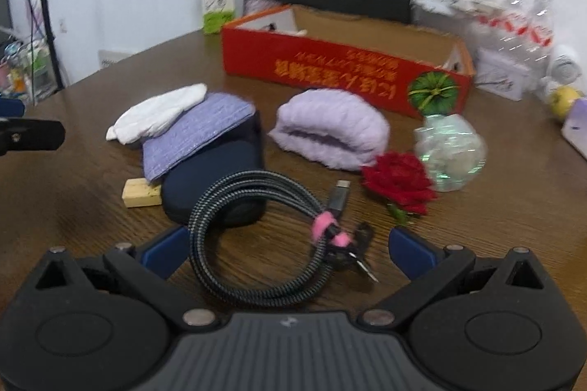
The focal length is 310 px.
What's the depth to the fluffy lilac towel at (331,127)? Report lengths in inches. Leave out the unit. 9.2
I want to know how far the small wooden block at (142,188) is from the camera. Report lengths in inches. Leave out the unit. 8.4
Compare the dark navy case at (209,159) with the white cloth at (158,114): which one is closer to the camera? dark navy case
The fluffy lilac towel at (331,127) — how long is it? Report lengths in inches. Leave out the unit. 3.9
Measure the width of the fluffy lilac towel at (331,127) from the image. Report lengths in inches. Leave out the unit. 2.6
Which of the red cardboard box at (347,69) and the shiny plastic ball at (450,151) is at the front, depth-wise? shiny plastic ball
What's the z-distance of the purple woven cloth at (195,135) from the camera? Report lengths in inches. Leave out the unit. 8.8
